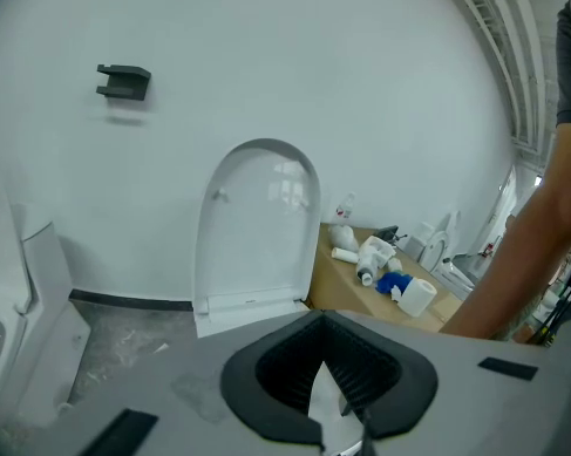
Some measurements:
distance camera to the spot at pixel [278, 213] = 0.53m
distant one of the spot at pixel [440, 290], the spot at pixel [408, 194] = the spot at pixel [408, 194]
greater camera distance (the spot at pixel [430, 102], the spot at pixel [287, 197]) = the spot at pixel [430, 102]
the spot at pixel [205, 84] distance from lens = 0.49m
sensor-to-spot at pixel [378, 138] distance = 0.74m
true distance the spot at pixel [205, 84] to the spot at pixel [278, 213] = 0.51m
